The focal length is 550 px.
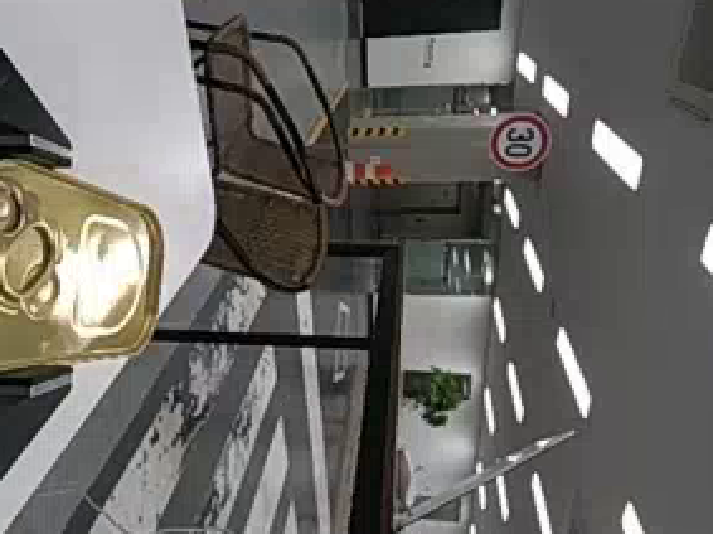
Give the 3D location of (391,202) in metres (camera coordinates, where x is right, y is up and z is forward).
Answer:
(0.580, 1.116, 9.627)

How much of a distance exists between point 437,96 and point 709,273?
544.8 centimetres

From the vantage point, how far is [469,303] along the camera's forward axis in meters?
8.722

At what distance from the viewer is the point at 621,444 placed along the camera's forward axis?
4.702 metres

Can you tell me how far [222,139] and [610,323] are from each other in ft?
14.141

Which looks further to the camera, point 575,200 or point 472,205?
point 472,205

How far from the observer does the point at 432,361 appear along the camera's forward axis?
27.308 feet

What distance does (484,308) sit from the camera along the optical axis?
28.423ft

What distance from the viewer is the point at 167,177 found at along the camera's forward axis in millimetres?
368

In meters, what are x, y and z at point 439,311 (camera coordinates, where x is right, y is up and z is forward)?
(1.259, -0.686, 8.707)

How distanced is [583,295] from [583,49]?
241.5 cm

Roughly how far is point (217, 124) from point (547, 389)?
6038mm

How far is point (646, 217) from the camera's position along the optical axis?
425.2 centimetres

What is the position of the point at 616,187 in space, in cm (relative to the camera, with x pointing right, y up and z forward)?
(214.9, 66.6, 481.0)

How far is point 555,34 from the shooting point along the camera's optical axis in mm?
6400

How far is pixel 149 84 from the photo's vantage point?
33.8 cm

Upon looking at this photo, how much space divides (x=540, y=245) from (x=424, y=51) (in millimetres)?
3191

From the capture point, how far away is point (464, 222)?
9.437 m

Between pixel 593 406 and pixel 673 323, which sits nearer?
pixel 673 323

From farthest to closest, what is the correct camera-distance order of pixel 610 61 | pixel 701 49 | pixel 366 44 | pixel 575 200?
1. pixel 366 44
2. pixel 575 200
3. pixel 610 61
4. pixel 701 49

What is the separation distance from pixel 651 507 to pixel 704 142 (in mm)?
2601

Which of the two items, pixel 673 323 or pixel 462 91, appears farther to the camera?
pixel 462 91

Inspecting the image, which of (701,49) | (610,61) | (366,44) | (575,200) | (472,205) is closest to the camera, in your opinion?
(701,49)
